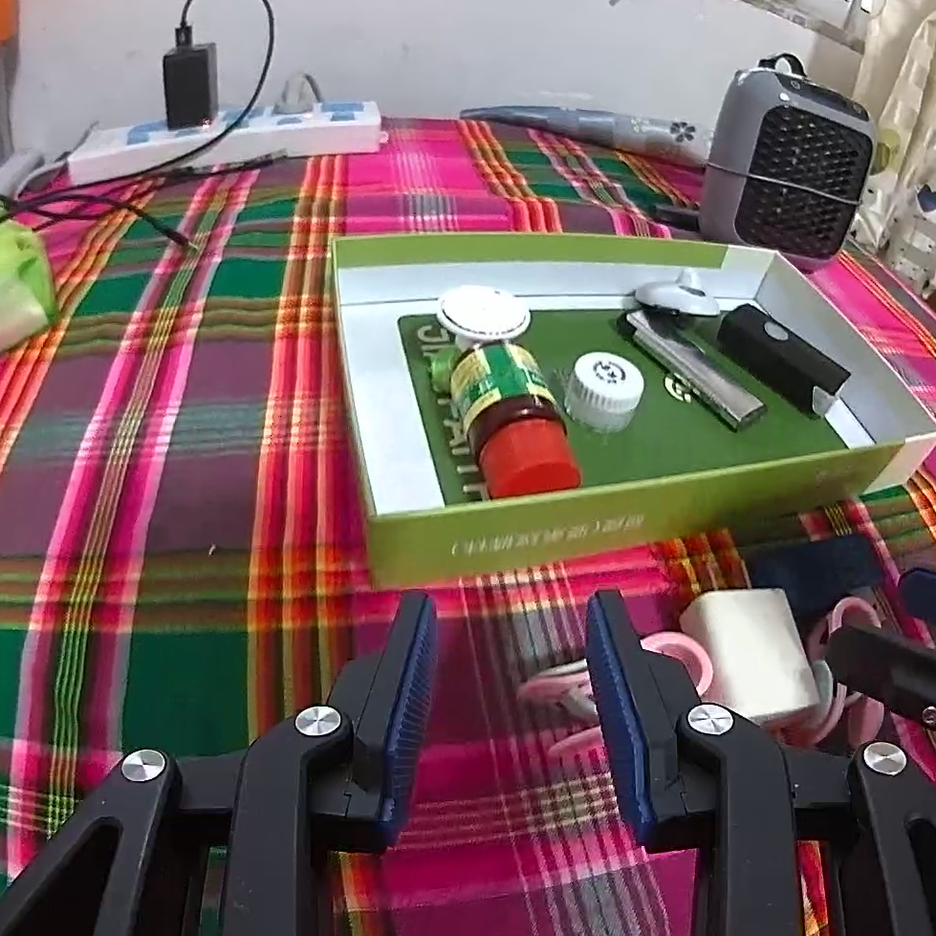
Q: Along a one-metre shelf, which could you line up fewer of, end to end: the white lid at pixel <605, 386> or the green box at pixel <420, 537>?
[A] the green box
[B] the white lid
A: [A] the green box
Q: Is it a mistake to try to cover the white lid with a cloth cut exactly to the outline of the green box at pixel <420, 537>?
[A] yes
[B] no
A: [B] no
